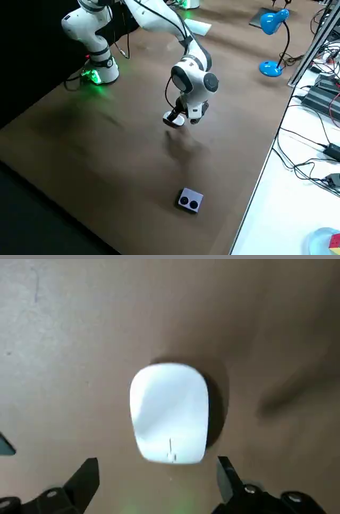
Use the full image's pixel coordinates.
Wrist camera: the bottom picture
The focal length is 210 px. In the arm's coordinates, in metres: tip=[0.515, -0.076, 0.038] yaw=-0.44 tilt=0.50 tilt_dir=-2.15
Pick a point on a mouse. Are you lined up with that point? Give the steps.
Mouse: at (170, 412)
Where the gripper would land: (161, 440)
Gap right in the image ≈ 0.007 m
Gap up in the image ≈ 0.030 m
Image right, in the arm's axes = (cos(yaw), sin(yaw)) = (cos(-0.44), sin(-0.44)) = (0.905, -0.426)
Image up, in the arm's axes = (-sin(yaw), cos(yaw)) = (0.426, 0.905)
Move = gap right × image right + gap up × image up = 0.007 × (0.905, -0.426) + 0.030 × (0.426, 0.905) = (0.019, 0.024) m
Goal = tip + move = (0.515, -0.076) + (0.019, 0.024) = (0.534, -0.052) m
Distance to move = √(0.019² + 0.024²) = 0.031 m
Lined up (within 0.02 m)? 0.031 ≥ 0.02, so no
